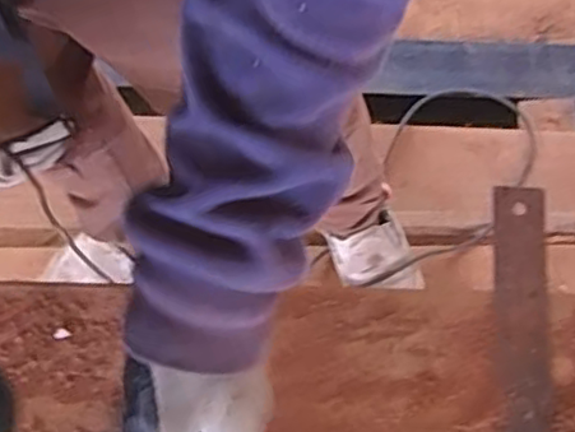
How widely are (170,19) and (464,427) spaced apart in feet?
1.11

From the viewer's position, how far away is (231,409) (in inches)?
13.90

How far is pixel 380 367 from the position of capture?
19.72 inches

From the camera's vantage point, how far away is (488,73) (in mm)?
1272

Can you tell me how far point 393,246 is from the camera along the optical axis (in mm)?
1104

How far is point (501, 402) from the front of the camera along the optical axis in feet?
1.61

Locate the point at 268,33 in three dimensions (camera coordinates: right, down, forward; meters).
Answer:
(-0.008, -0.073, 0.325)

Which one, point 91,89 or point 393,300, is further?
point 91,89

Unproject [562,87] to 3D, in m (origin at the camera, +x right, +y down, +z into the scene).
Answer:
(0.445, -0.206, 1.278)

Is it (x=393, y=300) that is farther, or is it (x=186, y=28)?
(x=393, y=300)

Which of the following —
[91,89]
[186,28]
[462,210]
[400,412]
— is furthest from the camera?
[462,210]

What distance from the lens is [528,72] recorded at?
4.175 feet

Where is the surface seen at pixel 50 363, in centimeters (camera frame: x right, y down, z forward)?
(-14.9, 9.4, 49.6)

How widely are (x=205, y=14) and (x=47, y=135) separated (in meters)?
0.42

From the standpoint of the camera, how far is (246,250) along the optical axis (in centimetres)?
33.1

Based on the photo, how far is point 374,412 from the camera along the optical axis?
490mm

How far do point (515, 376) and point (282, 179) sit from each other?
25.7cm

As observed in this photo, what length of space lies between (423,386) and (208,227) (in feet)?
0.74

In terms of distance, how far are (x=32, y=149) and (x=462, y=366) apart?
0.44m

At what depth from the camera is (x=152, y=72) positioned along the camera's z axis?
22.29 inches

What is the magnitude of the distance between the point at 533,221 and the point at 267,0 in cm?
29.2

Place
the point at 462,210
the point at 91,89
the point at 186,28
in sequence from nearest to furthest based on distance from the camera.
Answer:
the point at 186,28 < the point at 91,89 < the point at 462,210
